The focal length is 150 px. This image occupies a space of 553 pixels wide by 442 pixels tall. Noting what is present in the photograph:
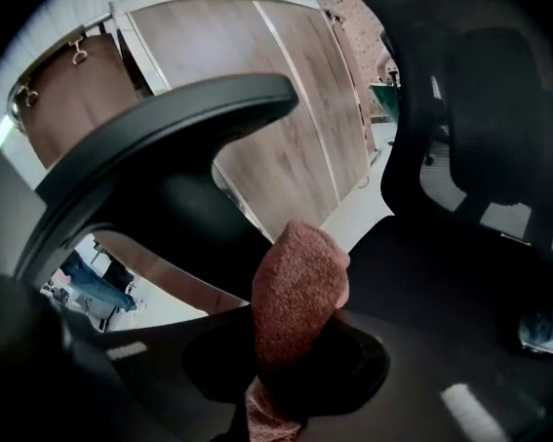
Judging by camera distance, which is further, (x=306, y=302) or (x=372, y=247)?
(x=372, y=247)

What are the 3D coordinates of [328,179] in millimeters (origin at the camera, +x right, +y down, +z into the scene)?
(188, -156, 511)

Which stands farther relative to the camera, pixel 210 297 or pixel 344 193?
pixel 344 193

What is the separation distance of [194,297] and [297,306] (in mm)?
406

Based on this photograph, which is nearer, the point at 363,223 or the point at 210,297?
the point at 210,297

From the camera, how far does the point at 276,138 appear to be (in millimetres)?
353

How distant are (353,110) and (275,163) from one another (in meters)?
0.485

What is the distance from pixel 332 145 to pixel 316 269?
54.4 cm

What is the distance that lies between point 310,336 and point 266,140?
0.381 metres

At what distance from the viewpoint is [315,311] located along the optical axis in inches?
2.22

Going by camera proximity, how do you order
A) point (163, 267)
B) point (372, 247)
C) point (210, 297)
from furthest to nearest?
point (210, 297)
point (163, 267)
point (372, 247)

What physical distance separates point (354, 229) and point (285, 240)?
68.3 centimetres

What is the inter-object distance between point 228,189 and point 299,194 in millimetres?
220

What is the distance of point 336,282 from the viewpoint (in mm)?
60

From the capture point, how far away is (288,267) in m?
0.067

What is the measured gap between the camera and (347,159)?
1.836ft

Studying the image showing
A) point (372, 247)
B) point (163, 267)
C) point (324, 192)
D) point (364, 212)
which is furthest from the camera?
point (364, 212)

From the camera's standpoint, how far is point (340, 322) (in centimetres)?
5.5

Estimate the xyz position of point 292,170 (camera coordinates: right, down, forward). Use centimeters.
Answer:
(4.3, -14.5, 40.7)

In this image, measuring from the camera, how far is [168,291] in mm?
298

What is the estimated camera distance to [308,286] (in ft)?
0.200

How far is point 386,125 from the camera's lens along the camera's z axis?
5.320 feet

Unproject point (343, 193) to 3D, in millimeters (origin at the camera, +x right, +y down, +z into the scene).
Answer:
(293, -124, 602)
